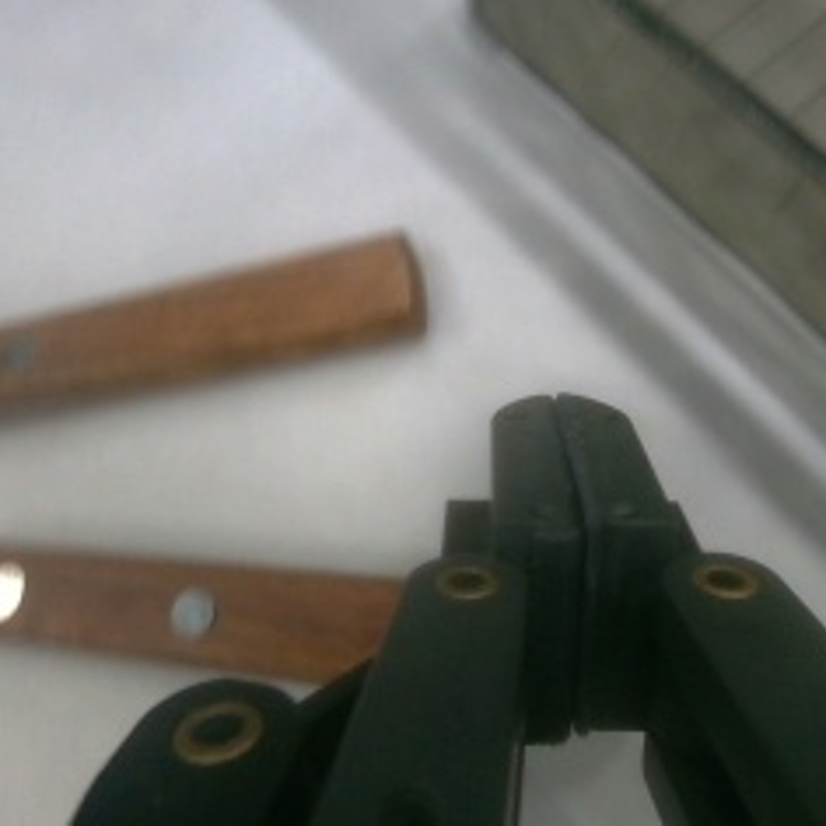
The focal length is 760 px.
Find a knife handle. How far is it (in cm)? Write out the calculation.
Position in the image: (330, 299)
Edges: (89, 310), (106, 393)
Size in pixels = √((106 - 89)² + (393 - 310)²) = 85 px
True size ≈ 1.3 cm
Distance = focal length · true size / size in pixels = 760 · 1.3 / 85 = 11.6 cm
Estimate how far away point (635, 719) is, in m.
0.075
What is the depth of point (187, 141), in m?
0.135
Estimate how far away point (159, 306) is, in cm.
11.4
